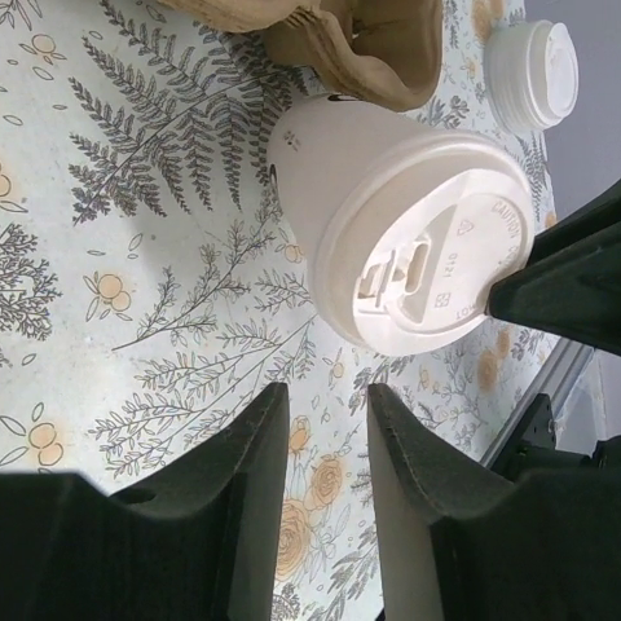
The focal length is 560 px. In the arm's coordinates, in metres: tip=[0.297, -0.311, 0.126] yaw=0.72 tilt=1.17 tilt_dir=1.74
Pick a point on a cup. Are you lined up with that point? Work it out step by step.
Cup: at (405, 194)
Where the gripper would land if lowered vertically: (109, 368)
Offset right in the picture ~ 0.032 m
Offset up in the picture ~ 0.058 m
Picture right, in the arm's axes = (cos(yaw), sin(yaw)) = (cos(0.72), sin(0.72)) = (0.752, 0.659)
Picture up, in the arm's axes = (-sin(yaw), cos(yaw)) = (-0.659, 0.752)
Move = offset right * picture right + offset up * picture up = 0.032 * (0.752, 0.659) + 0.058 * (-0.659, 0.752) = (-0.014, 0.065) m
Target = tip + move = (0.297, -0.311) + (-0.014, 0.065) = (0.283, -0.246) m
Distance to move = sqrt((-0.014)**2 + 0.065**2) = 0.066 m
Lined up (within 0.02 m)? 0.066 >= 0.02, so no
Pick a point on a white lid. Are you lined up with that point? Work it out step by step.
White lid: at (436, 238)
Where the gripper would land if lowered vertically: (109, 368)
Offset right in the picture ~ 0.050 m
Offset up in the picture ~ 0.047 m
Picture right, in the arm's axes = (cos(yaw), sin(yaw)) = (cos(0.72), sin(0.72)) = (0.752, 0.659)
Picture up, in the arm's axes = (-sin(yaw), cos(yaw)) = (-0.659, 0.752)
Move = offset right * picture right + offset up * picture up = 0.050 * (0.752, 0.659) + 0.047 * (-0.659, 0.752) = (0.007, 0.068) m
Target = tip + move = (0.297, -0.311) + (0.007, 0.068) = (0.304, -0.243) m
Distance to move = sqrt(0.007**2 + 0.068**2) = 0.068 m
Lined up (within 0.02 m)? 0.068 >= 0.02, so no
